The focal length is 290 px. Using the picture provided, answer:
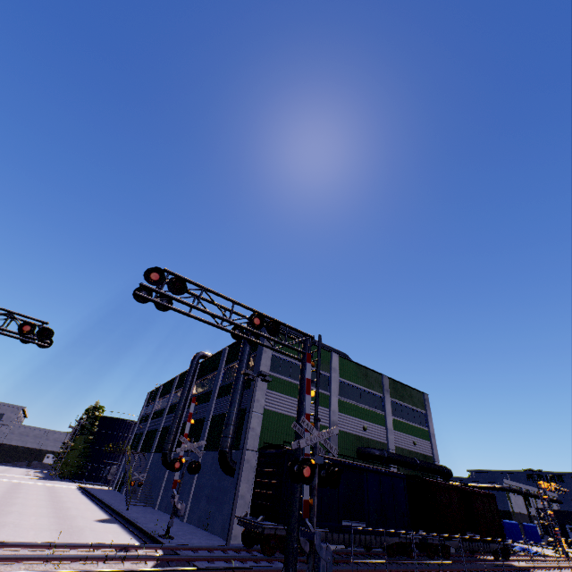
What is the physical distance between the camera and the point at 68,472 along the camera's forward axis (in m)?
55.4

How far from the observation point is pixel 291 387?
24719mm

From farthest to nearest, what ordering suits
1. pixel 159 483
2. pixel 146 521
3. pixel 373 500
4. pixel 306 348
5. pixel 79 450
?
pixel 79 450
pixel 159 483
pixel 146 521
pixel 373 500
pixel 306 348

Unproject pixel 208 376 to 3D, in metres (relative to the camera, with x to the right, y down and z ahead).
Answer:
(-8.79, 10.31, 32.50)

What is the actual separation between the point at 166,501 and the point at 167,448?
455cm

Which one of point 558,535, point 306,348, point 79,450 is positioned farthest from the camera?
point 79,450

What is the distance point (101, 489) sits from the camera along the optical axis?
43.1 m

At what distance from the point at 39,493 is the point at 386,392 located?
38.7m

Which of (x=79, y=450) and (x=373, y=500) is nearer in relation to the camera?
(x=373, y=500)

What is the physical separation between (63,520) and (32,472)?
242 ft

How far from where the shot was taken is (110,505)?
26281 millimetres

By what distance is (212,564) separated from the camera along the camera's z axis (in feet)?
40.3

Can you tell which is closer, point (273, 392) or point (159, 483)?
point (273, 392)

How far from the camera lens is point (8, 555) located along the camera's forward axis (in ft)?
31.9

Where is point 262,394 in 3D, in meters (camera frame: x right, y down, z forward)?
(-1.86, 8.54, 22.50)

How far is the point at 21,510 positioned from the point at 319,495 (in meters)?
20.8

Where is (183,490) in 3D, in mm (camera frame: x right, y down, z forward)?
(-9096, 18153, 25422)

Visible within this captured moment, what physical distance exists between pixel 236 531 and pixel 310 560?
12149mm

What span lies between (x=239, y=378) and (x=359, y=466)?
1058 cm

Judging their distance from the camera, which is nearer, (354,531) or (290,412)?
(354,531)

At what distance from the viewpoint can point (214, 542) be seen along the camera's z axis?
55.3 ft

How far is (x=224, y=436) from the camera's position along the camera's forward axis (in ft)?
67.5

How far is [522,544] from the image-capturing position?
54750mm
